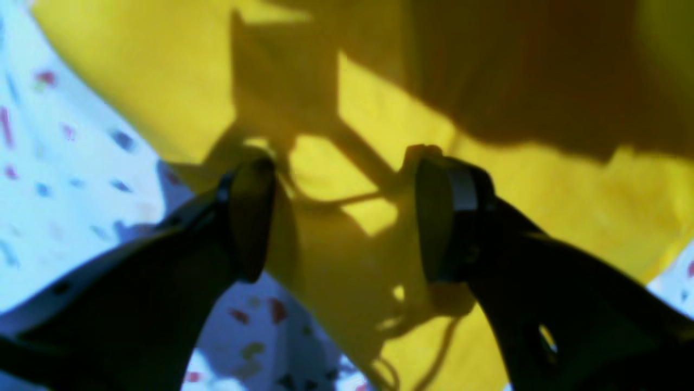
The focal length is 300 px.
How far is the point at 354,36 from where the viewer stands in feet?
0.377

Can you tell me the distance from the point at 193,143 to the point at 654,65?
189 mm

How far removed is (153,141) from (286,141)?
56mm

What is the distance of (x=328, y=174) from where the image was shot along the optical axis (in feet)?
0.418

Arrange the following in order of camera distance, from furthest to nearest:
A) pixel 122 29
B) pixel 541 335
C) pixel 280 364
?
1. pixel 280 364
2. pixel 122 29
3. pixel 541 335

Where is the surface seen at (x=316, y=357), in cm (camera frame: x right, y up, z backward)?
(-1.8, -8.1, -15.0)

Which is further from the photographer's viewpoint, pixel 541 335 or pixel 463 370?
pixel 463 370

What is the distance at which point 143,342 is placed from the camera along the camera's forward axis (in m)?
0.060

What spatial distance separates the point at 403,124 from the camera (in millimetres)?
124

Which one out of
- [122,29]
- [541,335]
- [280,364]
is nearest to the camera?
[541,335]

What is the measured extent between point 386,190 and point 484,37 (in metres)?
0.072

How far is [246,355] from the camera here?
0.150 m

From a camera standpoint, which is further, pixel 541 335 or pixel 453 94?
pixel 453 94

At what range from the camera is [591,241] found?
13.3cm

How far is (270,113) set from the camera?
0.122 metres

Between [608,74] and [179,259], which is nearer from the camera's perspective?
[179,259]

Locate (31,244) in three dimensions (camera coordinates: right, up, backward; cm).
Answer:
(-15.4, -2.2, -13.9)

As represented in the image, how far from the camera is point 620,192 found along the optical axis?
0.129m

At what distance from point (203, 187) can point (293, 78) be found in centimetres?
6.0

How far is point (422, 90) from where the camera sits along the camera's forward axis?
0.121 meters

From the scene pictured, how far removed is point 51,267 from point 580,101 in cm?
25.4

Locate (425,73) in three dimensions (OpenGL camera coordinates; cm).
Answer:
(3.0, 5.1, -11.9)

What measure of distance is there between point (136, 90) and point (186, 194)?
0.153 ft
